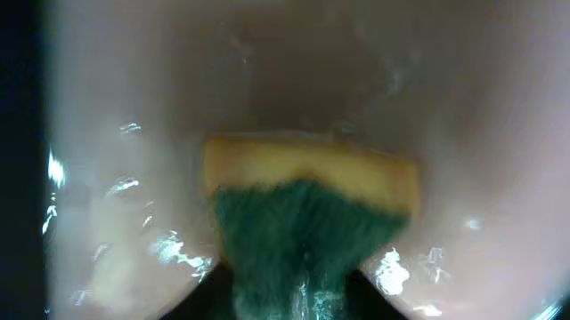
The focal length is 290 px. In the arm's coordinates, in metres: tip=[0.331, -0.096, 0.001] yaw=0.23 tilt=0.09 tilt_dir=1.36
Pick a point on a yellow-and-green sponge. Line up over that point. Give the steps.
Yellow-and-green sponge: pixel (307, 223)
Where the gripper would land: (284, 262)
Offset right in the image ≈ 0.005 m
Offset up in the image ≈ 0.022 m
Image right, in the arm's axes = (cos(yaw), sin(yaw)) = (cos(0.23), sin(0.23)) = (0.974, 0.228)
Image up, in the arm's axes = (-sin(yaw), cos(yaw)) = (-0.228, 0.974)
Move = offset right × image right + offset up × image up = 0.005 × (0.974, 0.228) + 0.022 × (-0.228, 0.974) = (0.000, 0.023) m
Goal = tip + move = (0.331, -0.096) + (0.000, 0.023) = (0.331, -0.073) m
Distance to move = √(0.000² + 0.023²) = 0.023 m
Lined up to begin with (within 0.02 m)? 0.023 ≥ 0.02, so no
